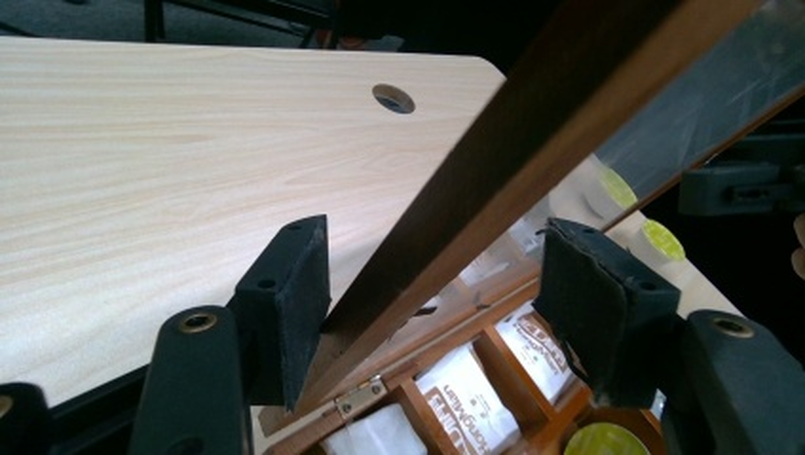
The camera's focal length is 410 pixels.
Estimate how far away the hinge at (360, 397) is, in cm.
17.7
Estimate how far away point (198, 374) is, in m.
0.06
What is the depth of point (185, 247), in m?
0.24
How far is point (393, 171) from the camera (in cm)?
36.4
